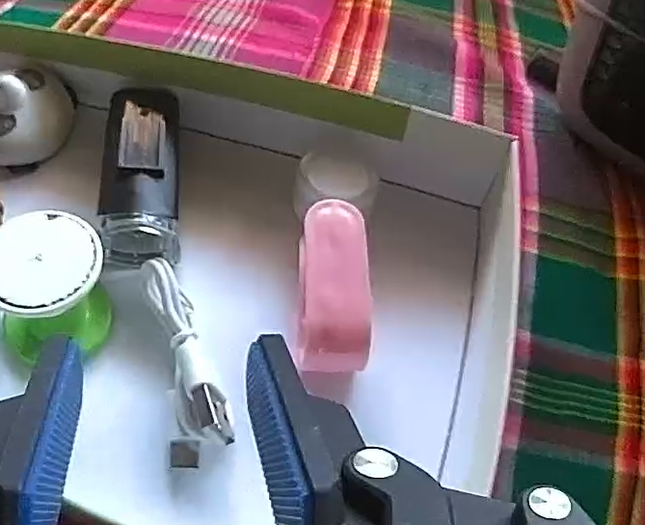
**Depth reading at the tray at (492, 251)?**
0.186 m.

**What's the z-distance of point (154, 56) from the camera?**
0.194 m.

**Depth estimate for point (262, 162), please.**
0.212 m.

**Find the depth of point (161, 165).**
0.177 m.

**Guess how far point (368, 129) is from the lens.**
0.196 m.

